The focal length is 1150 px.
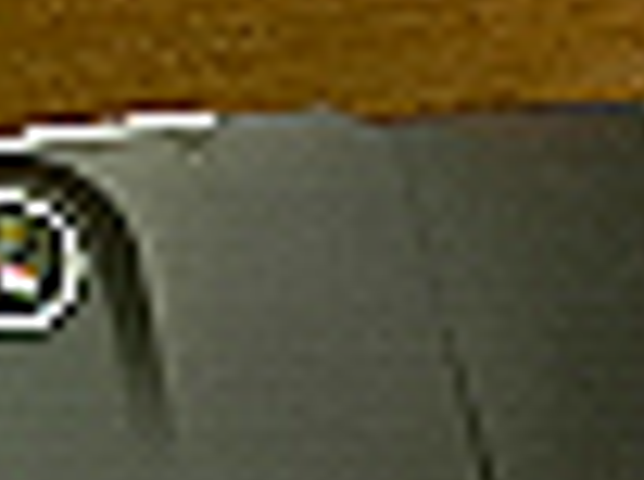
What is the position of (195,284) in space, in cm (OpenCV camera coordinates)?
(-5.0, 1.9, 48.7)

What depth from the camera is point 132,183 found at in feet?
1.630

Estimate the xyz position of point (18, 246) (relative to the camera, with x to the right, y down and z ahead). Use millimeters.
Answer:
(-112, 4, 466)

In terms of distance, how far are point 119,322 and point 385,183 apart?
132mm

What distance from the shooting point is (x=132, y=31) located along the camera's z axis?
652mm

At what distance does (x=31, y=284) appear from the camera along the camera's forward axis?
1.517 feet

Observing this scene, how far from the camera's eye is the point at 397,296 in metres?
0.503

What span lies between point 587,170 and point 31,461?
1.044ft

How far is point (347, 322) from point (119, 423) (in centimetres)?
10.1

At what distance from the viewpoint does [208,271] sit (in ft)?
1.607

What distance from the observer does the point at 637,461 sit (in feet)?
1.737

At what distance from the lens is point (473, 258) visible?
56.5 cm

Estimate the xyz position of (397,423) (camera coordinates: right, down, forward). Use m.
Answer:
(0.032, 0.077, 0.481)

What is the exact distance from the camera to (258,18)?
0.670 m

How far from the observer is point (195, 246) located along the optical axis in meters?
0.493

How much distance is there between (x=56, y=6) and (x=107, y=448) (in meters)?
0.317

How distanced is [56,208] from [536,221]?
0.236 meters
